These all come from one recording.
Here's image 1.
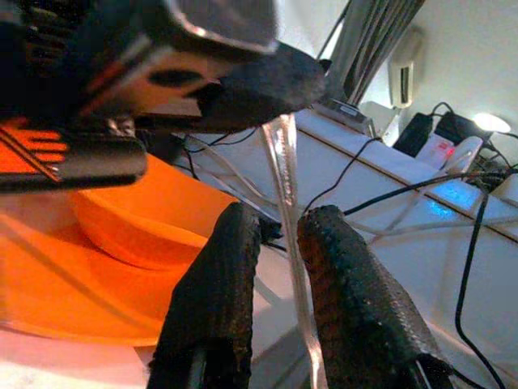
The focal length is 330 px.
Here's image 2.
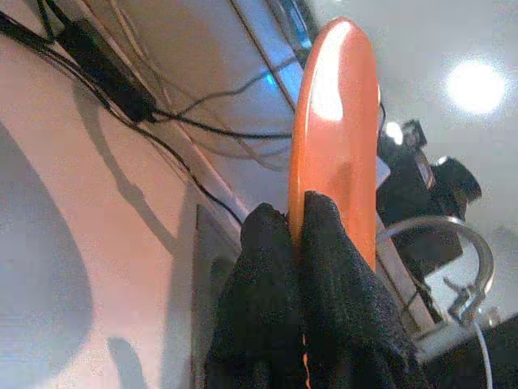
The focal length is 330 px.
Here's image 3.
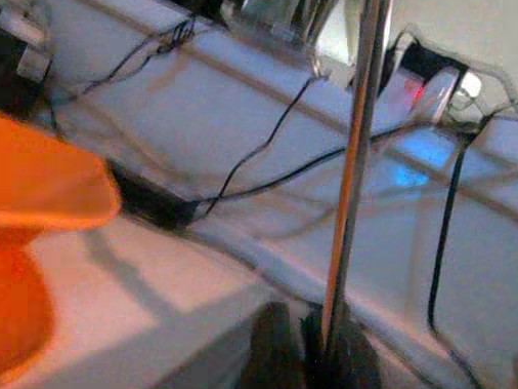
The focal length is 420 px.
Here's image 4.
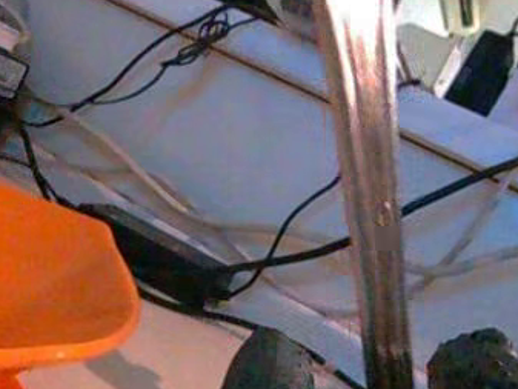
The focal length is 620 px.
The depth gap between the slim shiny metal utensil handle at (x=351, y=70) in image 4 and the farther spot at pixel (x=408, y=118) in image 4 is 42.3 centimetres.
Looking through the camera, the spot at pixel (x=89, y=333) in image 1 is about 16.4 centimetres away.
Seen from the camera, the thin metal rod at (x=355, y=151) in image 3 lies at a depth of 6.8 centimetres.
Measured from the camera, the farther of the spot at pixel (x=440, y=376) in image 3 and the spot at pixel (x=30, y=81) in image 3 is the spot at pixel (x=30, y=81) in image 3.
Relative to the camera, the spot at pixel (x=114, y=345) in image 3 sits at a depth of 22.5 centimetres.
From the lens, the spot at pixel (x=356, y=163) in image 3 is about 6.9 centimetres away.
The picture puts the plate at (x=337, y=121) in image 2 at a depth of 16.7 centimetres.
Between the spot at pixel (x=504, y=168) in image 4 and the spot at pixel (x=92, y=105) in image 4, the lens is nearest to the spot at pixel (x=504, y=168) in image 4.
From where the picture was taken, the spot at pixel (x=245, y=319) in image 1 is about 6.4 centimetres away.
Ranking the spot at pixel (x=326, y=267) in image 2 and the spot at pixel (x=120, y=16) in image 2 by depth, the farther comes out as the spot at pixel (x=120, y=16) in image 2.
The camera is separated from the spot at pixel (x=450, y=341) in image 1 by 45.3 centimetres.
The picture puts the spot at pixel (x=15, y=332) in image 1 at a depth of 15.2 centimetres.
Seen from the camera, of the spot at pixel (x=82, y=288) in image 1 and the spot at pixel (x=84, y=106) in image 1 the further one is the spot at pixel (x=82, y=288) in image 1.
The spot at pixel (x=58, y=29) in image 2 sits 36.0 centimetres from the camera.
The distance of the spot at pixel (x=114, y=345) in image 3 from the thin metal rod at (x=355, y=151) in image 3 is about 20.4 centimetres.
